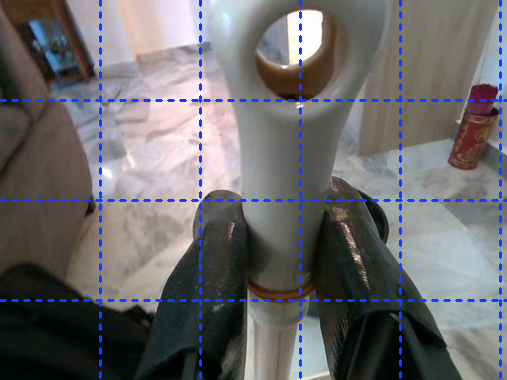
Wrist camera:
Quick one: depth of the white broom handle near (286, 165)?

0.06m

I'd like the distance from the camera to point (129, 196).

1.31m

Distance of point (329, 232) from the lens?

0.07m

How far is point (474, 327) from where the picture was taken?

0.79m

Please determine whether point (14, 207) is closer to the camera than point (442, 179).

yes

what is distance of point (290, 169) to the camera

0.06m

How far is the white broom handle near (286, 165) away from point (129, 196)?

1.35m

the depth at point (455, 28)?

1.06m

